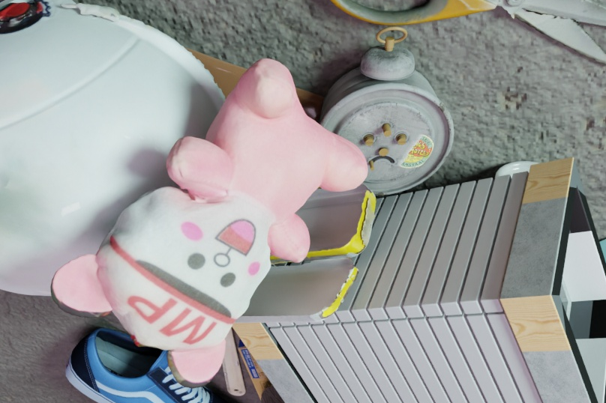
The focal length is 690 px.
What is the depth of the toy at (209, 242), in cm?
47.0
